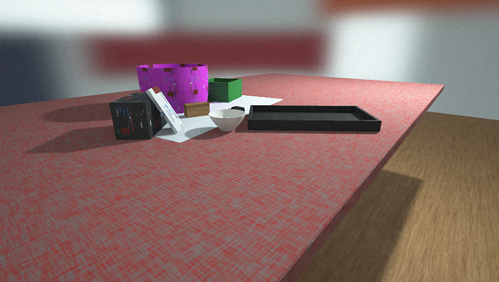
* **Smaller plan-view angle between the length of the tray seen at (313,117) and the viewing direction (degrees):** 87
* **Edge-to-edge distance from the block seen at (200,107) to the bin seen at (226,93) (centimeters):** 17.7
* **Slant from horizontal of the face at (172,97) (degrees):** 84
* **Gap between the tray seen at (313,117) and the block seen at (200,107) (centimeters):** 12.5
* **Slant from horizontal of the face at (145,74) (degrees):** 89
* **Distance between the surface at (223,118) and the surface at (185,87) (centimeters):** 25.9
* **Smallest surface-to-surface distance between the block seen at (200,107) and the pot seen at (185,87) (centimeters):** 3.0
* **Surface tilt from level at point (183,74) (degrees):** 89
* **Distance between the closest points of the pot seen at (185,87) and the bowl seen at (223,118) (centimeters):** 17.6
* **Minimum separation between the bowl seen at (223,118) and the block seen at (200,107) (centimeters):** 11.6
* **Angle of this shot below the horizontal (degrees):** 20
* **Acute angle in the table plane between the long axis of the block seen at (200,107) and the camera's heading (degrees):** 60
